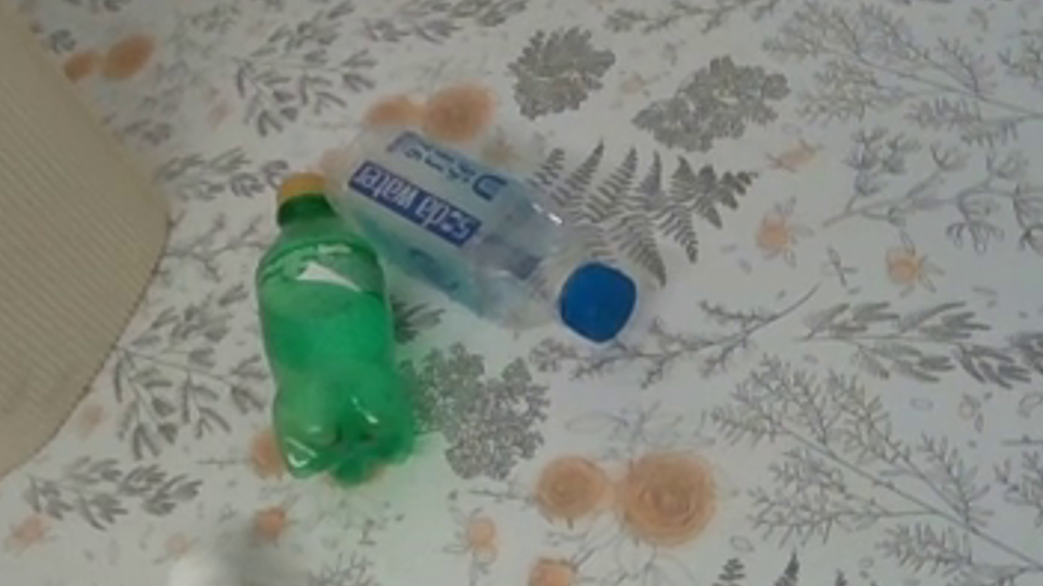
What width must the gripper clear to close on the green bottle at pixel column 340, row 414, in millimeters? I'd say 59 millimeters.
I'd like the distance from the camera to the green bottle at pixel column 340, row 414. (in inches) I'd estimate 19.5 inches.
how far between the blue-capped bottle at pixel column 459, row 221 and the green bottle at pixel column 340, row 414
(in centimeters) Around 9.9 centimeters, point to point.
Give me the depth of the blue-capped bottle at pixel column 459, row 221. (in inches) The blue-capped bottle at pixel column 459, row 221 sits about 20.5 inches away.
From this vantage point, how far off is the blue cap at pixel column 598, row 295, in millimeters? The depth is 496 millimeters.
